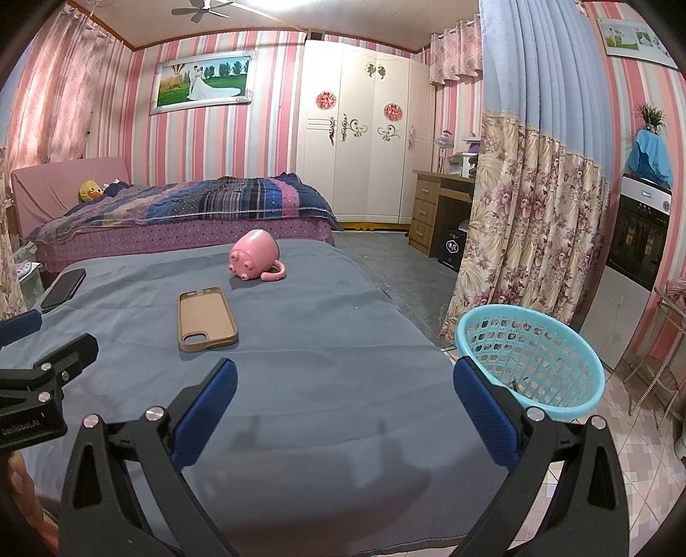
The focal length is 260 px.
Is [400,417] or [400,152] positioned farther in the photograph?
[400,152]

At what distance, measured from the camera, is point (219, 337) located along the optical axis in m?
0.286

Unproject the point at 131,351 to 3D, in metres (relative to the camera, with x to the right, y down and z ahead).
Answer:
(-0.258, 0.085, 0.235)

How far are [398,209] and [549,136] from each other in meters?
2.290

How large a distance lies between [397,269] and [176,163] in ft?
9.342

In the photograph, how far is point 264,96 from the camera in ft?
8.179

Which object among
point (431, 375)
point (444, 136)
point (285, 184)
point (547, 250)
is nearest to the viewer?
point (431, 375)

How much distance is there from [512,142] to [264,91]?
9.764 ft

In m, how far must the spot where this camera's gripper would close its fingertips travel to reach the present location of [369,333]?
0.201

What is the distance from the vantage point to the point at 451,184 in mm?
1895

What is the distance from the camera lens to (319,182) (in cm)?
256.9

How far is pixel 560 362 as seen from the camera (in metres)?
0.321

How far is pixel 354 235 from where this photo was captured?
2681mm

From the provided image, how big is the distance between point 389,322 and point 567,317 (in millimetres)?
1283

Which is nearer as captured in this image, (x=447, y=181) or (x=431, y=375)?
(x=431, y=375)

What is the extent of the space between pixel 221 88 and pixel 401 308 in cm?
314.4

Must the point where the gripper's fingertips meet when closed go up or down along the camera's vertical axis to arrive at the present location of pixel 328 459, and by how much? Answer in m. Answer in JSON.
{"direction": "down", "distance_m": 0.101}

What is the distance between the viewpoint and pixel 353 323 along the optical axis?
0.340 meters

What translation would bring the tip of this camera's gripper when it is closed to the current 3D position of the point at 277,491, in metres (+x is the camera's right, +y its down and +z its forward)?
(-0.048, 0.113, 0.010)

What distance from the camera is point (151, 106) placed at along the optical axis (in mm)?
2050

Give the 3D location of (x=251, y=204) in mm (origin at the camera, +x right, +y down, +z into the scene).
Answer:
(-464, -383, 1231)

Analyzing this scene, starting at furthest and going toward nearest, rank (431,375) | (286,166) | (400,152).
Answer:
1. (286,166)
2. (400,152)
3. (431,375)

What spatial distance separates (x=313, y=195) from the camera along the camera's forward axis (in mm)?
1371

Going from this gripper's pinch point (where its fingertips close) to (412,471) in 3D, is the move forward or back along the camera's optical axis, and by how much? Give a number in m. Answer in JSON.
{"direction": "forward", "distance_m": 0.032}

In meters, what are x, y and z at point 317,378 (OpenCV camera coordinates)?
(-0.026, 0.097, 0.249)

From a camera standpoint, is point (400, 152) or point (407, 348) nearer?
point (407, 348)

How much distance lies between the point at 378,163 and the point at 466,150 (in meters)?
0.964
